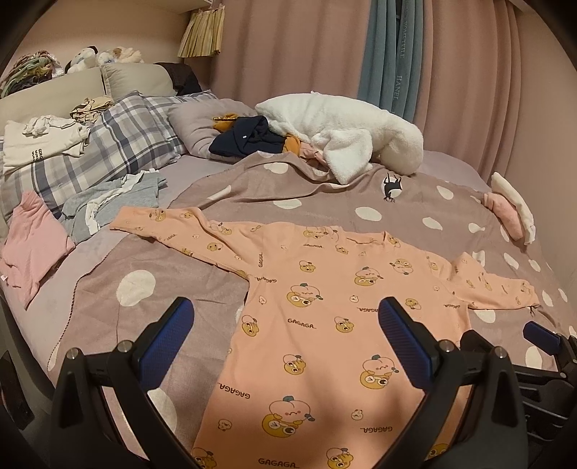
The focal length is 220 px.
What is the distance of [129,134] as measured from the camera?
49.3 cm

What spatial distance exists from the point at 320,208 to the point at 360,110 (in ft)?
1.19

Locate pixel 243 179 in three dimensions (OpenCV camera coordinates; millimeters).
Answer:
(-112, -139, 525)

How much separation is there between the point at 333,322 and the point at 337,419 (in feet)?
0.40

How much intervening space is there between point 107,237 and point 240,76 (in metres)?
1.39

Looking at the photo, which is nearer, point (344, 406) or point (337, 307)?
point (344, 406)

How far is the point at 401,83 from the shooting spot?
3.236ft

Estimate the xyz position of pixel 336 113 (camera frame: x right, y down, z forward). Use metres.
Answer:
(0.146, -0.379, 0.597)

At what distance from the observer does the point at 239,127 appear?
693 mm

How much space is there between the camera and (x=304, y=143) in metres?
0.65

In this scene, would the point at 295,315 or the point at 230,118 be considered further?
the point at 230,118

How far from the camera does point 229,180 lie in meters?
0.54

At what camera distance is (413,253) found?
15.57 inches

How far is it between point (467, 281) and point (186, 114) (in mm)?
1000

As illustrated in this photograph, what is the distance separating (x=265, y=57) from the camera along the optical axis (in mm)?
1095

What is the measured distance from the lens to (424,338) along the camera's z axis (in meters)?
0.07

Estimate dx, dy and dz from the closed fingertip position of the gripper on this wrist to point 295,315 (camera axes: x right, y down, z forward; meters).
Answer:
(0.008, 0.062, 0.128)

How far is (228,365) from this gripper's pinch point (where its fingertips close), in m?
0.13

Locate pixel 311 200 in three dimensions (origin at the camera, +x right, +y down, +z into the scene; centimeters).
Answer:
(5.4, -8.9, 54.5)

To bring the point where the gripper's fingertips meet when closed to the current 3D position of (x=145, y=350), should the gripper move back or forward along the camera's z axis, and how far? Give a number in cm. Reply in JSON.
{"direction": "back", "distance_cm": 7.0}

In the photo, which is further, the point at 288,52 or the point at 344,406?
the point at 288,52

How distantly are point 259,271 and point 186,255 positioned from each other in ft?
0.41

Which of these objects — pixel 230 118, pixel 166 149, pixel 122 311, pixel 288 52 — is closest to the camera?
pixel 122 311

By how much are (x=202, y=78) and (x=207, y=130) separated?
0.92 m

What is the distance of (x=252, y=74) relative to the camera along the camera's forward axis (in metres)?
1.18

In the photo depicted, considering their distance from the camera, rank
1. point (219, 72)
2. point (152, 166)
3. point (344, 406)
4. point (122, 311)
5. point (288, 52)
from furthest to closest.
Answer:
point (219, 72)
point (288, 52)
point (152, 166)
point (122, 311)
point (344, 406)

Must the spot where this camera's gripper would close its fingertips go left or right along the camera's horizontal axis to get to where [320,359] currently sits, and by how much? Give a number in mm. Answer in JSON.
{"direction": "right", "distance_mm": 34}
